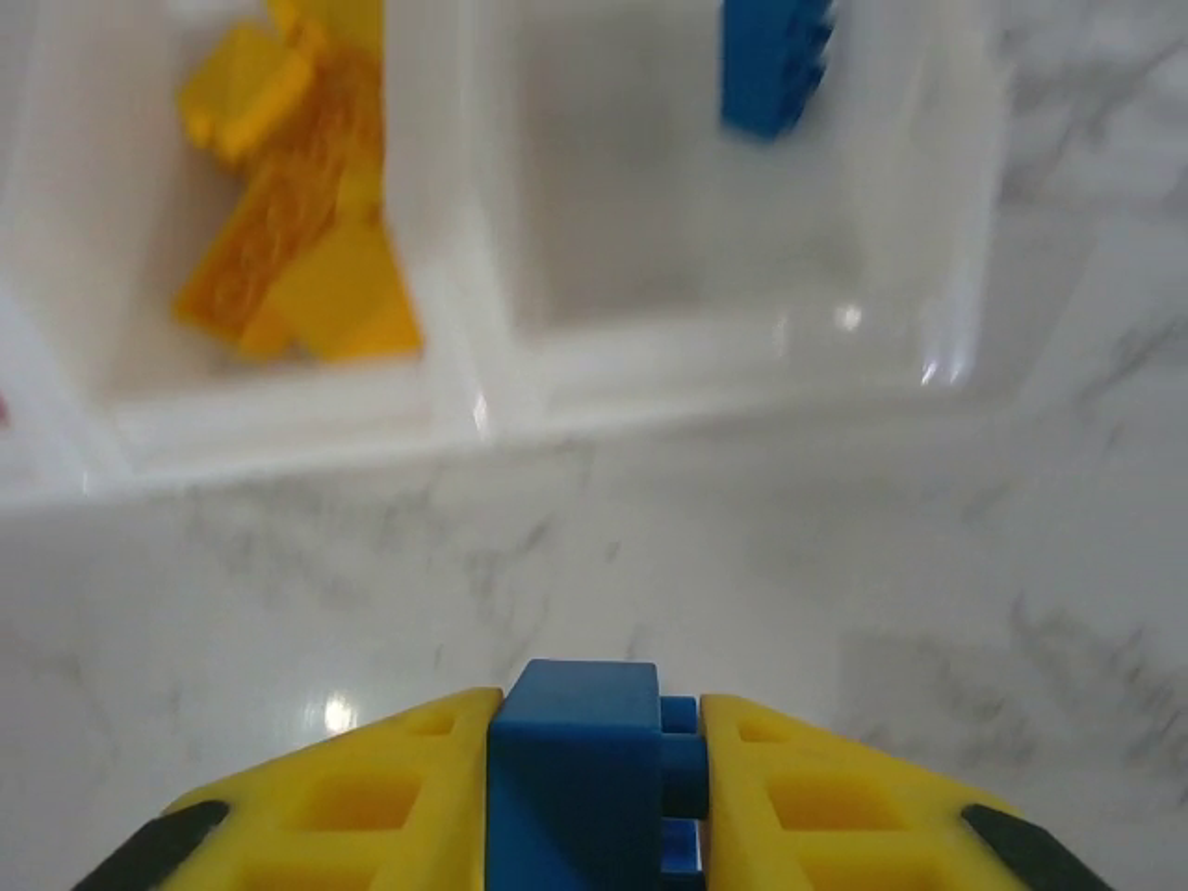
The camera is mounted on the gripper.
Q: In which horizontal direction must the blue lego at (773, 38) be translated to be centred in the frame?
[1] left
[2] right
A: 1
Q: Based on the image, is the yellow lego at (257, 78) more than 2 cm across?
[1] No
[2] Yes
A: 2
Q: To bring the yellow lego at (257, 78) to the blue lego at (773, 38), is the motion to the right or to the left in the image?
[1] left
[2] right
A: 2
